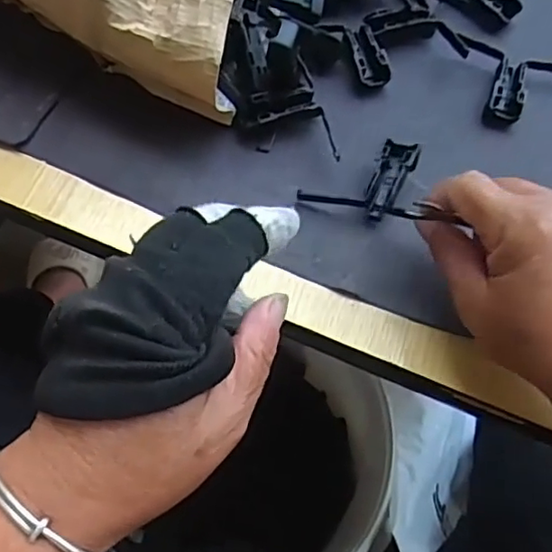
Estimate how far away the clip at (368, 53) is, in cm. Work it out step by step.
Edges: (359, 25), (379, 88)
Real span ~ 4.1 cm
Apparent span = sqrt((379 - 359)**2 + (88 - 25)**2) = 66 px
Focal length ~ 600 px
Depth = focal length * real span / apparent span = 600 * 4.1 / 66 = 37.3 cm
